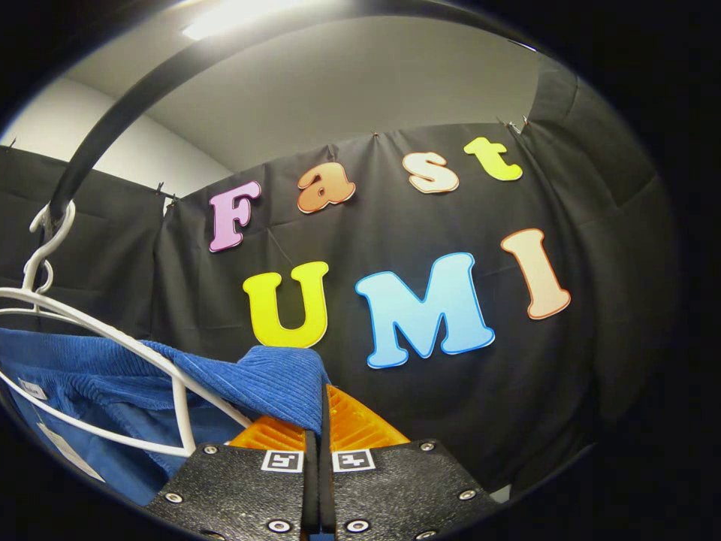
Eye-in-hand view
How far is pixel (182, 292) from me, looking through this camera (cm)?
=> around 77.0cm
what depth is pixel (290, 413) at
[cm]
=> around 9.3cm
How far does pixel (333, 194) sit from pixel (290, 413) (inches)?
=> around 32.1in
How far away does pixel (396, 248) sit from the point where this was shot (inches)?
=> around 27.4in
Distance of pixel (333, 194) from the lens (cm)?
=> around 81.1cm
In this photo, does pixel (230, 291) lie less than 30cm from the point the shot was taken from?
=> no
